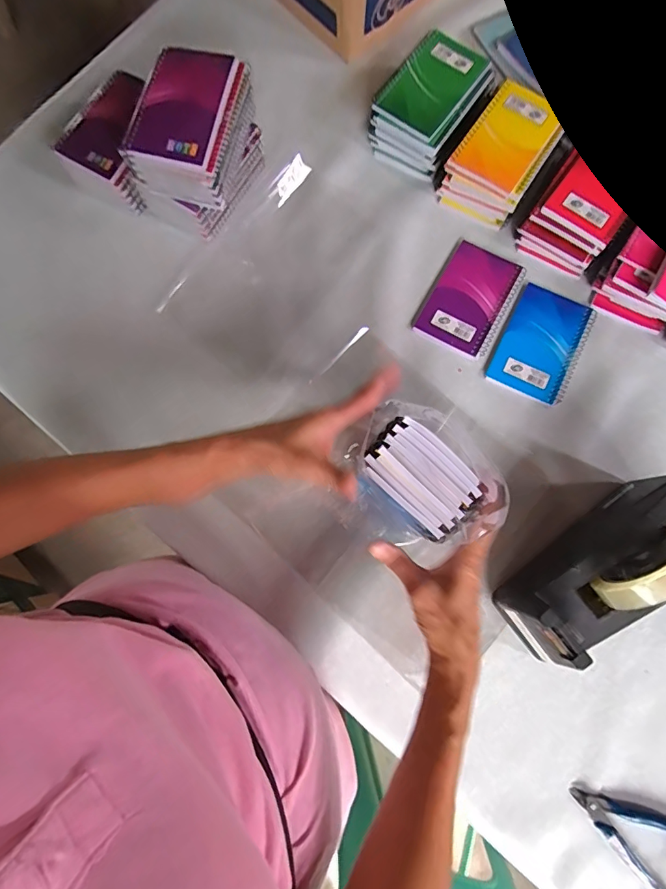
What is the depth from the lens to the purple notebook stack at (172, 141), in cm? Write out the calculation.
Opposite edges: (232, 55), (130, 208)
Physical span across the line of sight ≈ 20.7 cm
Apparent span = √((232 - 130)² + (208 - 55)²) = 184 px
Focal length ≈ 450 px
Distance = focal length · physical span / apparent span = 450 · 20.7 / 184 = 50.6 cm
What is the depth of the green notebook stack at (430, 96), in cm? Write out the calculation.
Opposite edges: (460, 42), (385, 162)
Physical span across the line of sight ≈ 17.2 cm
Apparent span = √((460 - 385)² + (162 - 42)²) = 142 px
Distance = focal length · physical span / apparent span = 450 · 17.2 / 142 = 54.5 cm
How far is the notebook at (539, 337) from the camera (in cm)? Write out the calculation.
Opposite edges: (560, 295), (518, 392)
Physical span across the line of sight ≈ 12.3 cm
Apparent span = √((560 - 518)² + (392 - 295)²) = 106 px
Distance = focal length · physical span / apparent span = 450 · 12.3 / 106 = 52.2 cm
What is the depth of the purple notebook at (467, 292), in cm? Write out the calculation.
Opposite edges: (491, 252), (445, 345)
Physical span across the line of sight ≈ 12.1 cm
Apparent span = √((491 - 445)² + (345 - 252)²) = 104 px
Distance = focal length · physical span / apparent span = 450 · 12.1 / 104 = 52.4 cm
